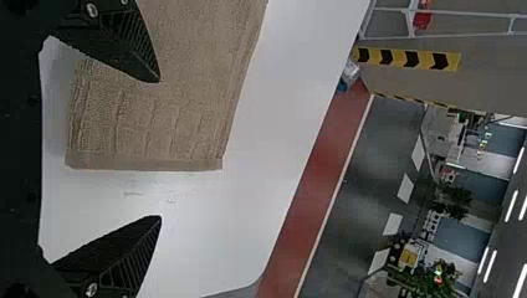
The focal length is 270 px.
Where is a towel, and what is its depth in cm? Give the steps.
Location: (179, 118)
Edges: (70, 82), (240, 86)
Apparent span = √((240 − 70)² + (86 − 82)²) = 170 px
True span ≈ 16.8 cm
Depth = focal length × true span ÷ apparent span = 270 × 16.8 ÷ 170 = 26.7 cm
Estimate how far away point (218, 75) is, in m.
0.30
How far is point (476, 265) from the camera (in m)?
10.64
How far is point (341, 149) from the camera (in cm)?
284.3
